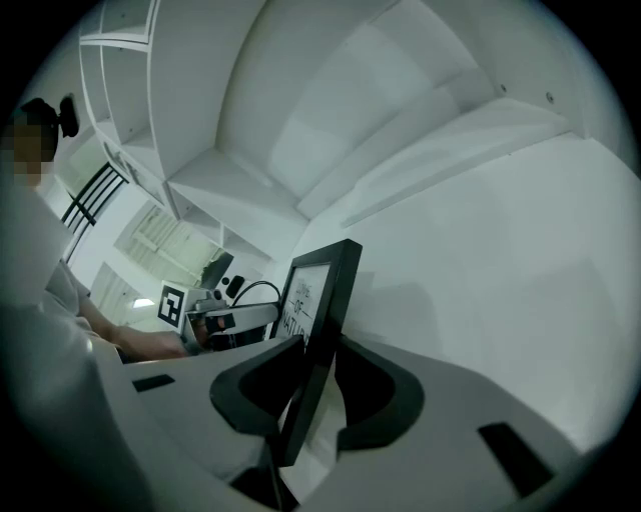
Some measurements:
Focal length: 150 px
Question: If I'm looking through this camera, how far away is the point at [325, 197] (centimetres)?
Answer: Approx. 51.1 cm

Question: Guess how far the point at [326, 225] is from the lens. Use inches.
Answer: Approx. 16.6 in

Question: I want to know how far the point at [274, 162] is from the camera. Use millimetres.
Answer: Approx. 480 mm

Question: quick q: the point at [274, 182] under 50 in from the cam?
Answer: Yes

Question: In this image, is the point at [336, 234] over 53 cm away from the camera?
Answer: No

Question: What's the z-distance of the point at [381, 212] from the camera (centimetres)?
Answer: Approx. 24.1 cm

